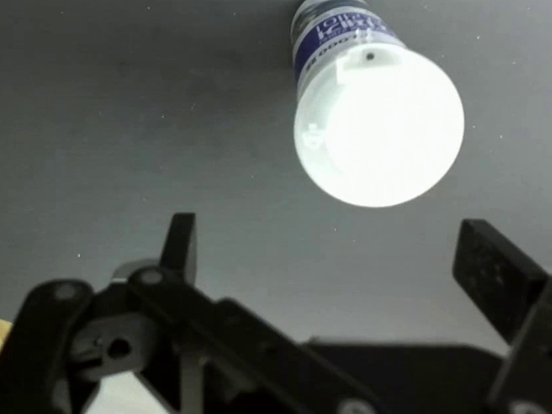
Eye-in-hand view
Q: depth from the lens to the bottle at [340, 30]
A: Looks like 23.9 cm.
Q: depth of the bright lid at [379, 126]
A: Looks like 17.4 cm.
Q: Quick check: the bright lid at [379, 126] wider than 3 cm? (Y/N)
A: Y.
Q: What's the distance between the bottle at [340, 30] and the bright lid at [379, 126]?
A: I get 8.4 cm.
